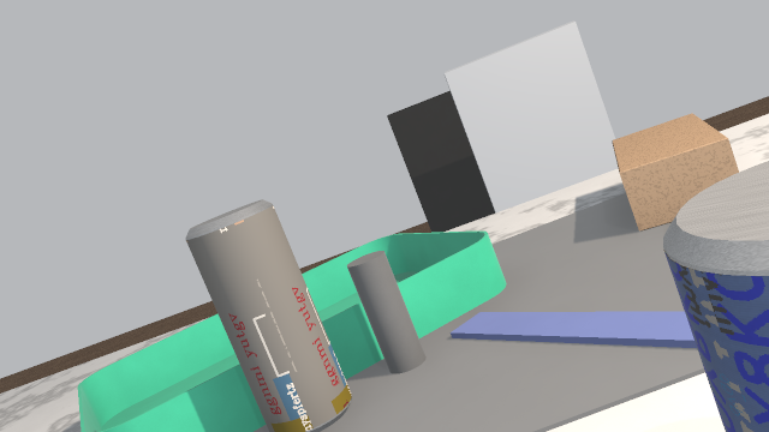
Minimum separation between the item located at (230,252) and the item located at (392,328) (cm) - 3.1 cm
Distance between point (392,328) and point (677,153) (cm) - 25.8 cm
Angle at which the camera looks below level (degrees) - 7°
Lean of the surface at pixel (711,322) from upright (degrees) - 0°
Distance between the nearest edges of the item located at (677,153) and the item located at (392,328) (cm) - 20.5 cm
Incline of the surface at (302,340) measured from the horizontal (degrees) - 90°
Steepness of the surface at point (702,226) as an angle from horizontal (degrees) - 0°
